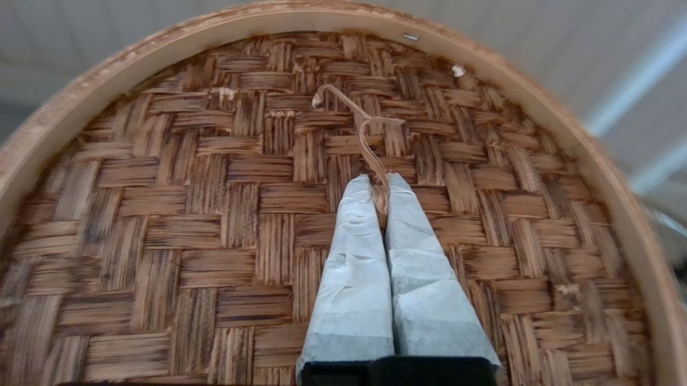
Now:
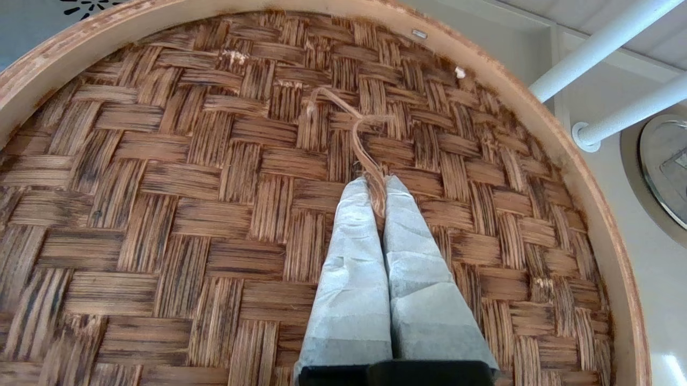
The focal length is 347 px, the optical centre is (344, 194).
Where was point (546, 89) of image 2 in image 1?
hidden
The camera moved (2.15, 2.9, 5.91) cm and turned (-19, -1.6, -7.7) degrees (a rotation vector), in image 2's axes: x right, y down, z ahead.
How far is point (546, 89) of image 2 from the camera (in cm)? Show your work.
Match in image 1: hidden, so can't triangulate
Estimated depth ≈ 44.4 cm
